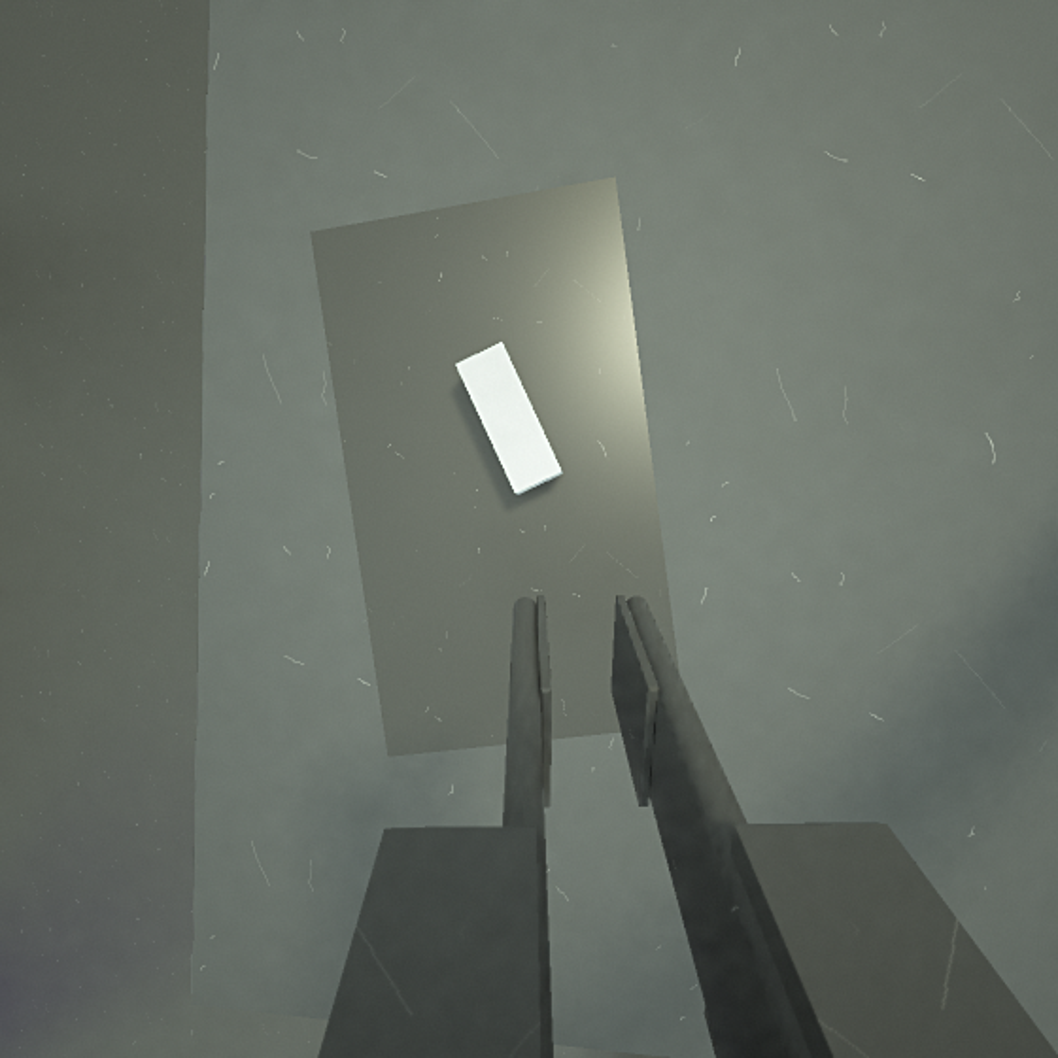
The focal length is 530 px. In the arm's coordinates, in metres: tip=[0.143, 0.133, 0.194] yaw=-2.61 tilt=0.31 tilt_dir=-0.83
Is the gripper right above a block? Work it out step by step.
Block: pixel (509, 418)
Spot straight below the gripper: (568, 547)
Offset right in the picture ≈ -0.037 m
Offset up in the picture ≈ 0.083 m
Picture right, in the arm's axes = (cos(yaw), sin(yaw)) = (cos(-2.61), sin(-2.61)) = (-0.862, -0.507)
Picture up, in the arm's axes = (-sin(yaw), cos(yaw)) = (0.507, -0.862)
Move = offset right × picture right + offset up × picture up = -0.037 × (-0.862, -0.507) + 0.083 × (0.507, -0.862) = (0.074, -0.053) m
Target = tip + move = (0.143, 0.133) + (0.074, -0.053) = (0.217, 0.080) m
Distance to move = √(0.074² + (-0.053)²) = 0.091 m
Lined up (within 0.02 m)? 0.091 ≥ 0.02, so no
